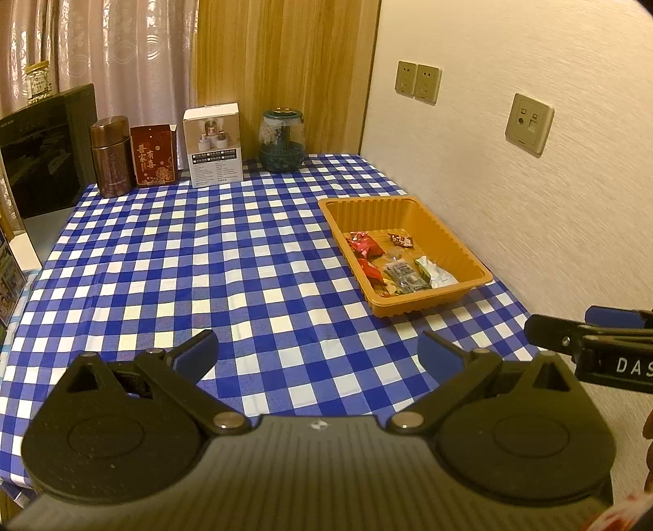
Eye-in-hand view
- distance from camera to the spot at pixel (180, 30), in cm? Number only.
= 110
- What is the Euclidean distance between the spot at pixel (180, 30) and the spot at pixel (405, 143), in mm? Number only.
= 1298
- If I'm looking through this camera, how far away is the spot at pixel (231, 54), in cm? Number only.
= 64
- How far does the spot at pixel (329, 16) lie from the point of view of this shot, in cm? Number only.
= 65
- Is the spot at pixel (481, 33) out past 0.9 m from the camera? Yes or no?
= no
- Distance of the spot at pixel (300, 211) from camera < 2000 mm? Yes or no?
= yes
